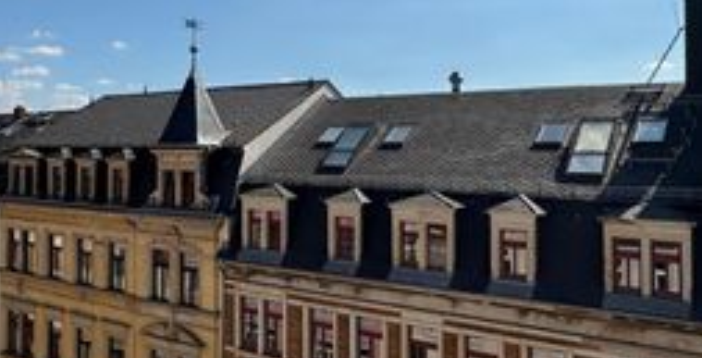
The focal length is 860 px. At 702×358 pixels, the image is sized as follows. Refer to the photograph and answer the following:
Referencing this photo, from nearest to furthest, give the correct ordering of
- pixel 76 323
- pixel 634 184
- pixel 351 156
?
1. pixel 634 184
2. pixel 351 156
3. pixel 76 323

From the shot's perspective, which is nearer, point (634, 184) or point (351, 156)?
point (634, 184)

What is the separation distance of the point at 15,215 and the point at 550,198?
19510mm

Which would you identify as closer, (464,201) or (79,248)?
(464,201)

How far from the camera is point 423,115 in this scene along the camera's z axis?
24860 millimetres

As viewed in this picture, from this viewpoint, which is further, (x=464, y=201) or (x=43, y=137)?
(x=43, y=137)

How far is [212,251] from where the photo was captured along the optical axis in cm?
2446

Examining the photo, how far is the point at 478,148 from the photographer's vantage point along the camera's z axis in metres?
22.5

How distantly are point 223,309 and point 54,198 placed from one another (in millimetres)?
8362

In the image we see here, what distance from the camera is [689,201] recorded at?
18.6 m

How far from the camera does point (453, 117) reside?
24221 millimetres

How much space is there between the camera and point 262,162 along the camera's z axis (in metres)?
25.3

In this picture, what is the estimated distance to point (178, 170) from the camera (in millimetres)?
25441

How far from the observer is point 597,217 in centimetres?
1904

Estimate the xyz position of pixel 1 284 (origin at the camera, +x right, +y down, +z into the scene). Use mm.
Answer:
(-12943, 3938, 30777)

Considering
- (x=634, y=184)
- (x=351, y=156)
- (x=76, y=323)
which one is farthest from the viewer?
(x=76, y=323)

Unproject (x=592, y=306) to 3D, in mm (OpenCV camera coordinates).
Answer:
(4807, 2570, 18773)

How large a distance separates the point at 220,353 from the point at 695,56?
47.5 ft

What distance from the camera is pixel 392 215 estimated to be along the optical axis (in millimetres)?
21557

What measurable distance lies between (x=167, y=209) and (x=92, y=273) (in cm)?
432

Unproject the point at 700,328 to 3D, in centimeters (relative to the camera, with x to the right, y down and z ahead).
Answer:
(649, 279, 1774)

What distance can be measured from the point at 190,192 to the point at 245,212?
83.8 inches

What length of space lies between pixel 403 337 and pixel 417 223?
9.06 ft
